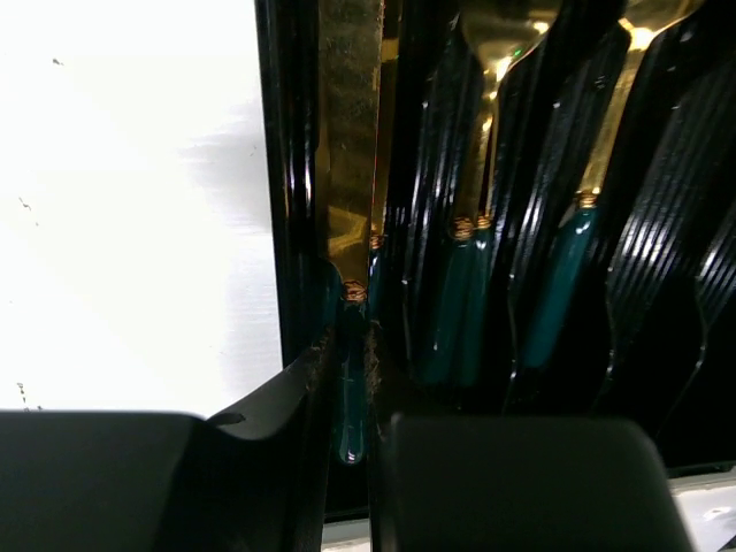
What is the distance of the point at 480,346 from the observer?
19.1 cm

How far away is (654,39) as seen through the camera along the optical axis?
0.462ft

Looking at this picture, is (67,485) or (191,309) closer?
(67,485)

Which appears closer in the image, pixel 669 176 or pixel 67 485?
pixel 67 485

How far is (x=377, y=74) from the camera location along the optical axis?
0.12 metres

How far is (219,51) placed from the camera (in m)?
0.13

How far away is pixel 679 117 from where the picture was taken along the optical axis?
15.7cm

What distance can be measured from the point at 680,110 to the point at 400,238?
0.11 meters

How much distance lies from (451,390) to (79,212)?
16.6cm

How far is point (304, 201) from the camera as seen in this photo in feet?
0.50

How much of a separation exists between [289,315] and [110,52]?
102 mm

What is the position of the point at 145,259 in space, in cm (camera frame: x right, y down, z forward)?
(-8.1, -0.8, 16.4)

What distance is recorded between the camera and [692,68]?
148 mm

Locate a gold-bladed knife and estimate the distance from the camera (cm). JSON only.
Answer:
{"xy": [349, 138], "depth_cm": 12.5}

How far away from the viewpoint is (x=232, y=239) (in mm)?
165

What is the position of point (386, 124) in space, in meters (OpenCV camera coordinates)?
(0.006, -0.048, 0.138)

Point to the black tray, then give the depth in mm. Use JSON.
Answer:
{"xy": [673, 219], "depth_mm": 182}

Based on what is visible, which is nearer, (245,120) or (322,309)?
(245,120)

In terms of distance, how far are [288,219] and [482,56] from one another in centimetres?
7.8
